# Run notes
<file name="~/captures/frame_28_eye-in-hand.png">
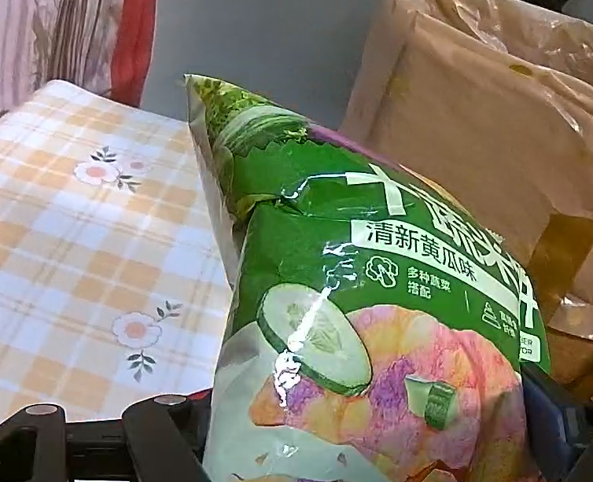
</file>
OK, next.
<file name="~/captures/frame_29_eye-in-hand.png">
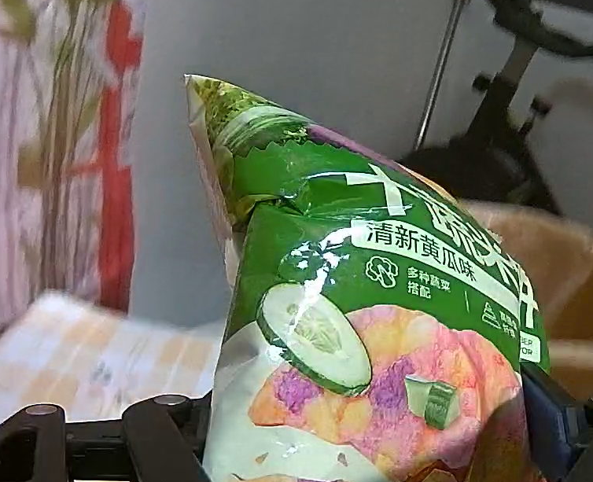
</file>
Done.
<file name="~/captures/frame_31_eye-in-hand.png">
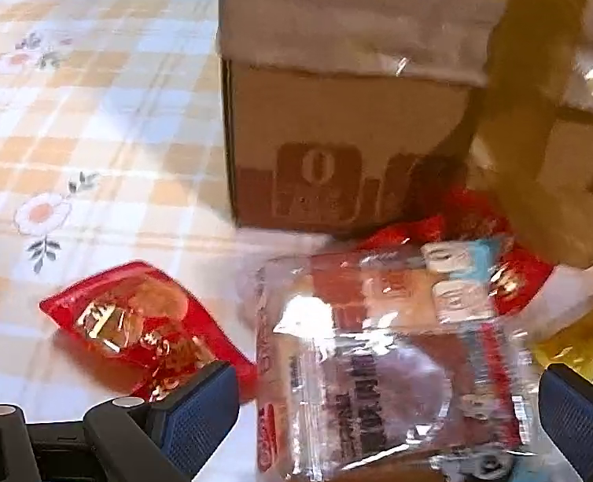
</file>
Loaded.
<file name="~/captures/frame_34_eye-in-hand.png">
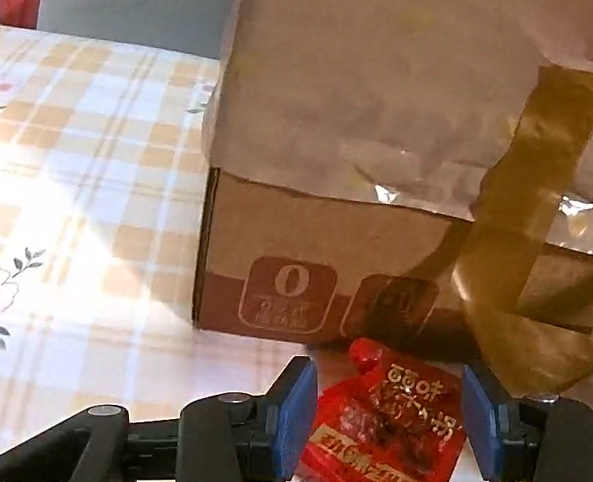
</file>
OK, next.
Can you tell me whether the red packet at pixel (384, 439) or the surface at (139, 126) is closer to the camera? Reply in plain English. That would be the red packet at pixel (384, 439).
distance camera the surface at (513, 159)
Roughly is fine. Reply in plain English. Estimated at 19cm.
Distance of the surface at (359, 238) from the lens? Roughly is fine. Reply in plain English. Roughly 22cm.
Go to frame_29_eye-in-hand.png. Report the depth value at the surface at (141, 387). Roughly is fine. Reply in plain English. Looks like 53cm.
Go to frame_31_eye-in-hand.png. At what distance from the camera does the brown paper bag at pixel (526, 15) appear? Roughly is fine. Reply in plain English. I'd estimate 18cm.
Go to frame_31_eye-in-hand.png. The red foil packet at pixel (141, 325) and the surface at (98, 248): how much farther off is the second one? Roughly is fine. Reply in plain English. Roughly 5cm.
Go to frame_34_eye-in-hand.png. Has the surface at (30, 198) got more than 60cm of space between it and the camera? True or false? false
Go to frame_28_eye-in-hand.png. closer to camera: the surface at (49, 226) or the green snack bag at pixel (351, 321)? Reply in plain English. That's the green snack bag at pixel (351, 321).
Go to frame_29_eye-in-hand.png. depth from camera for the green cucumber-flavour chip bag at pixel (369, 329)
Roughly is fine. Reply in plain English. Close to 11cm.
